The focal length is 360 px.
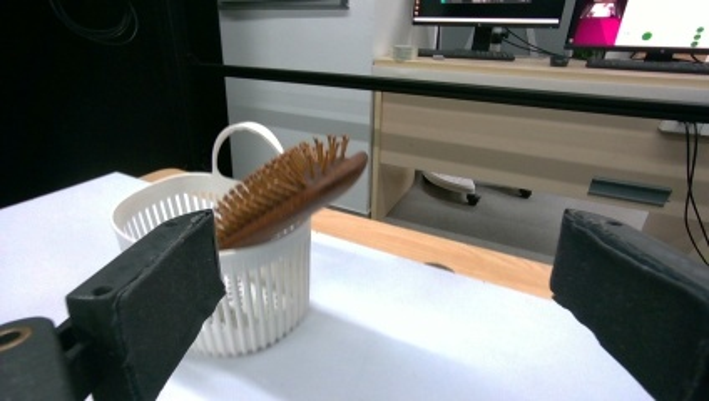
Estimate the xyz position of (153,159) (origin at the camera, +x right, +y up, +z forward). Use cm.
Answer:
(-85.8, 17.5, 154.7)

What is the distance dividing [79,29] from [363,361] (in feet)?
4.929

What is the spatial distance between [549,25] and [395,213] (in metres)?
1.005

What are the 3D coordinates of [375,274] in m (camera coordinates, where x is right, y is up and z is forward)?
(0.023, -0.077, 0.376)

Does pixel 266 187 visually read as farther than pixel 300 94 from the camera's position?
No

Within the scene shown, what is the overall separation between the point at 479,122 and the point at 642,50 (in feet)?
2.023

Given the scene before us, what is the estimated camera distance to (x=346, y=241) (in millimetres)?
433

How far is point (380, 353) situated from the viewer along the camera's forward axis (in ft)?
0.934

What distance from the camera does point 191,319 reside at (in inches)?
3.17

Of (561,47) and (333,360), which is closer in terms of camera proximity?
(333,360)

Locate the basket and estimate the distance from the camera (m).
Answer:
(251,293), 0.255 m

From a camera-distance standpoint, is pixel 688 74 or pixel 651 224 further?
pixel 651 224

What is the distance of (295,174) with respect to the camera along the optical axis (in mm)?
215

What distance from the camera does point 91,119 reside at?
1328 millimetres

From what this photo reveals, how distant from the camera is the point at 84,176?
1.361m

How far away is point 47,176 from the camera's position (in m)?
1.265

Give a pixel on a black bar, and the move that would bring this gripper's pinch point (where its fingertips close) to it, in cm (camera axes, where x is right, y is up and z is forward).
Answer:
[467, 89], offset (29.9, 30.7, 86.9)

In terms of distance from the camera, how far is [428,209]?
182.1 cm

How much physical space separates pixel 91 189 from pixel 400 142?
111.5cm
